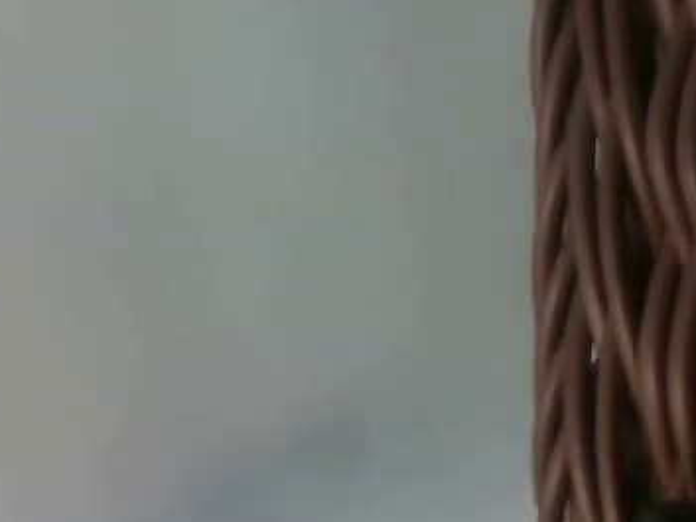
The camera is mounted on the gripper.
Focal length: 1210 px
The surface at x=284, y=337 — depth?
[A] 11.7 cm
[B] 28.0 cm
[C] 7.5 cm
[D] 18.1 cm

B

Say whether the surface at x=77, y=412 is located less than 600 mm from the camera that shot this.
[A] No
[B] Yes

B

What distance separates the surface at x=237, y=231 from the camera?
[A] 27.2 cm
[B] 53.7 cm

A

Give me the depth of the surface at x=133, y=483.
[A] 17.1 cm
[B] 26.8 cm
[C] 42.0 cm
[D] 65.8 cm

B

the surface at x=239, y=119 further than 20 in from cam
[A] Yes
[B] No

B

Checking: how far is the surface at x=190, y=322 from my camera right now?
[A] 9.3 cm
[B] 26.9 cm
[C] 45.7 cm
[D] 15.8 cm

B

